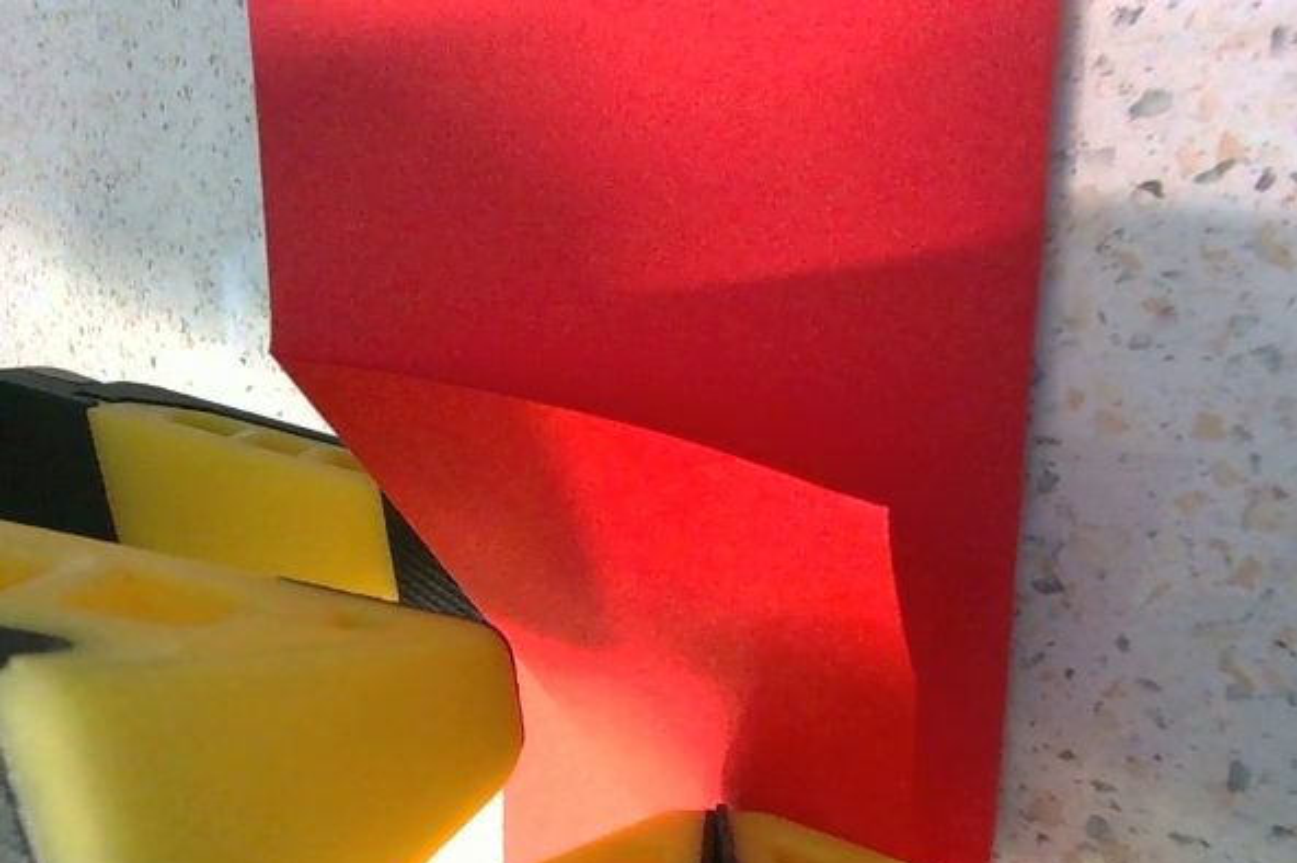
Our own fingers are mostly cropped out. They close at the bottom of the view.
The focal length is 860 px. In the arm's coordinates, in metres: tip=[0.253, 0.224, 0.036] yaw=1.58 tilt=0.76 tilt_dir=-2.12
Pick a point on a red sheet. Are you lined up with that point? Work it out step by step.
Red sheet: at (653, 290)
Spot straight below the gripper: (828, 788)
Gap right in the image ≈ -0.022 m
Gap up in the image ≈ 0.065 m
Image right, in the arm's axes = (cos(yaw), sin(yaw)) = (cos(1.58), sin(1.58)) = (-0.009, 1.000)
Image up, in the arm's axes = (-sin(yaw), cos(yaw)) = (-1.000, -0.009)
Move = gap right × image right + gap up × image up = -0.022 × (-0.009, 1.000) + 0.065 × (-1.000, -0.009) = (-0.065, -0.023) m
Target = tip + move = (0.253, 0.224) + (-0.065, -0.023) = (0.188, 0.201) m
Distance to move = √((-0.065)² + (-0.023)²) = 0.069 m
Lined up (within 0.02 m)? 0.069 ≥ 0.02, so no
